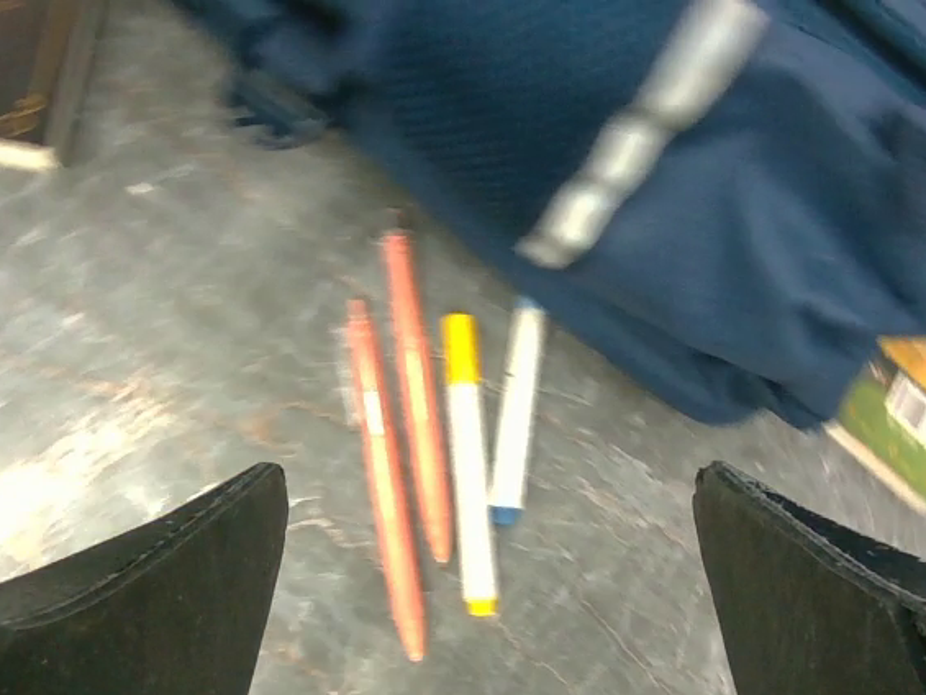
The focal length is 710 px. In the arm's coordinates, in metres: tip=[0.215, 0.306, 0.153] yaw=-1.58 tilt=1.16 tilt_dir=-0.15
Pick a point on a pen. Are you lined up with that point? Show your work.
Pen: pixel (377, 430)
Where the gripper would land if lowered straight down: (389, 522)
Error right in the image ≈ -0.005 m
Error up in the image ≈ 0.036 m
Image right, in the arm's axes = (cos(yaw), sin(yaw)) = (cos(-1.58), sin(-1.58)) = (-0.009, -1.000)
Image up, in the arm's axes = (-sin(yaw), cos(yaw)) = (1.000, -0.009)
Move = error right × image right + error up × image up = -0.005 × (-0.009, -1.000) + 0.036 × (1.000, -0.009) = (0.036, 0.005) m
New position = tip + move = (0.215, 0.306) + (0.036, 0.005) = (0.251, 0.311) m
Distance to move = √(0.036² + 0.005²) = 0.036 m
Lined up (within 0.02 m)? 0.036 ≥ 0.02, so no
